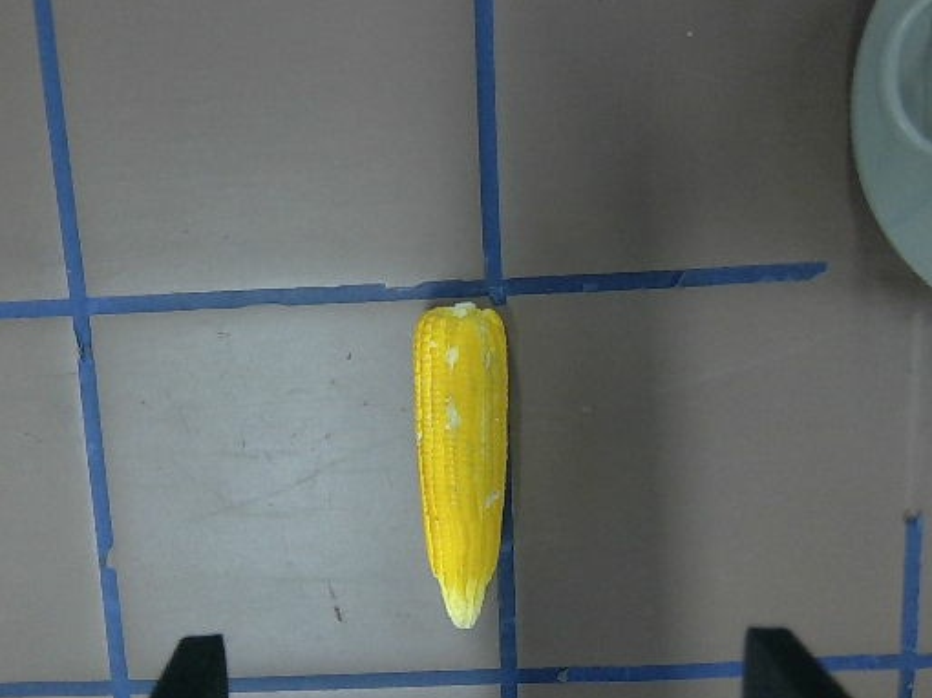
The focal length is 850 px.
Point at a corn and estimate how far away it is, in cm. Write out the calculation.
Location: (463, 368)
Endpoints: (458, 304), (468, 627)
Size in the image = sqrt((468 - 458)^2 + (627 - 304)^2) = 323 px
Physical size ≈ 18.0 cm
Depth = focal length * physical size / size in the image = 850 * 18.0 / 323 = 47.4 cm
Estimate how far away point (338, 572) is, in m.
0.507
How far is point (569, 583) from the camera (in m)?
0.505
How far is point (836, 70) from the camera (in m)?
0.452
